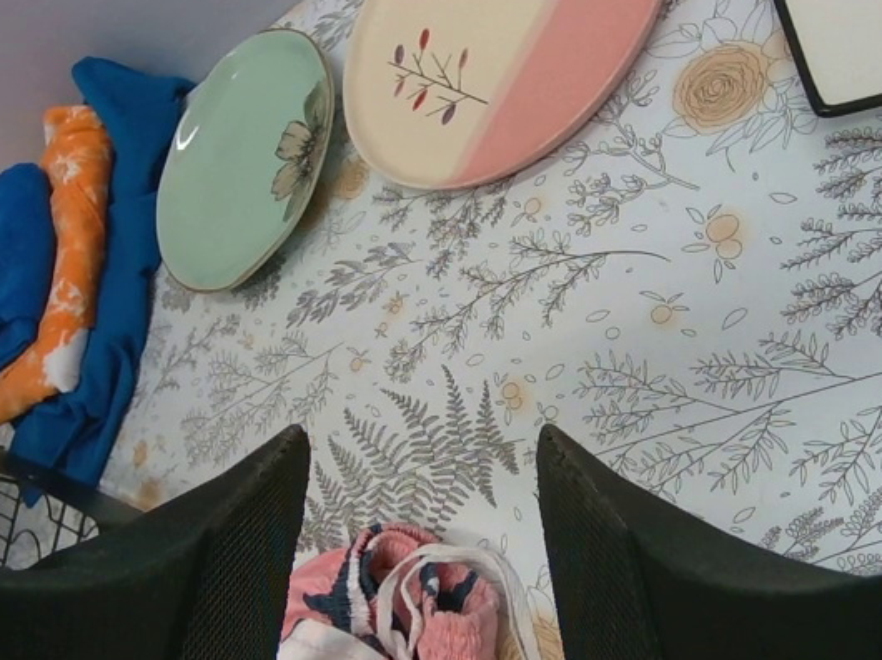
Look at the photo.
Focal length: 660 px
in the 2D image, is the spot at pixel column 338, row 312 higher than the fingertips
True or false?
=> True.
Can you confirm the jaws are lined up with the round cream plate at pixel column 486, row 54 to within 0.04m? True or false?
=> False.
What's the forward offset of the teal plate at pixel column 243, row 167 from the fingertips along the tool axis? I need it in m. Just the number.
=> 0.335
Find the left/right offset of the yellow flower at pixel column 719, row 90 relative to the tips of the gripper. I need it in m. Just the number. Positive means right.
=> 0.127
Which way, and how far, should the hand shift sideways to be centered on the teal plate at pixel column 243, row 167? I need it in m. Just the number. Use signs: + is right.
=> -0.135
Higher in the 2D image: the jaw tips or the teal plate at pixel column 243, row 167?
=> The teal plate at pixel column 243, row 167.
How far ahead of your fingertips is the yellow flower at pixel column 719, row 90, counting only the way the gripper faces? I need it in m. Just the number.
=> 0.187
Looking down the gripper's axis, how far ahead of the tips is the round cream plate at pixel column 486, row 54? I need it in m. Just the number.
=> 0.275
